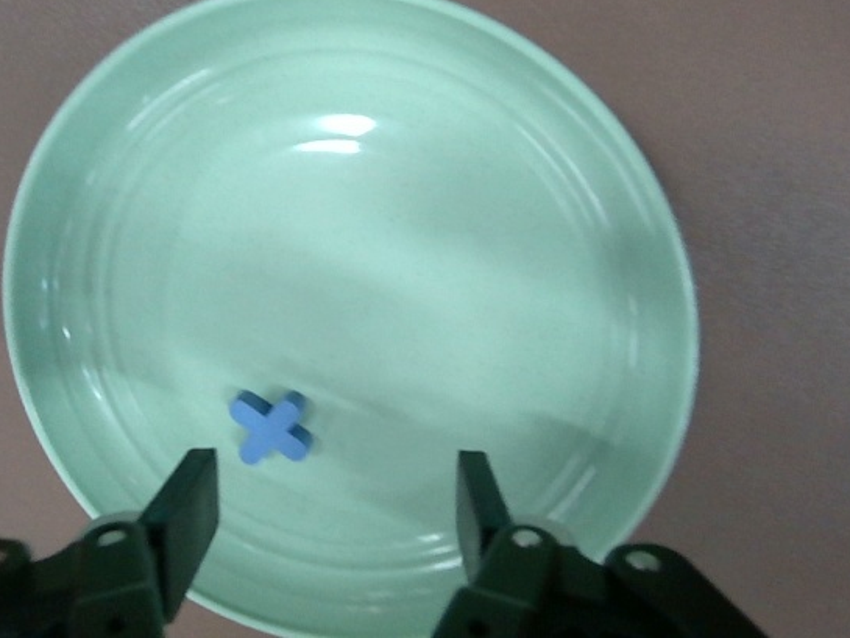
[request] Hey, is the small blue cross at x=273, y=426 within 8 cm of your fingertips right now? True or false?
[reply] true
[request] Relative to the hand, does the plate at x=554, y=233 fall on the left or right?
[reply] right
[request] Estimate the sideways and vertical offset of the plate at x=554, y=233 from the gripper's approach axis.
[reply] 6.1 cm right, 7.2 cm up
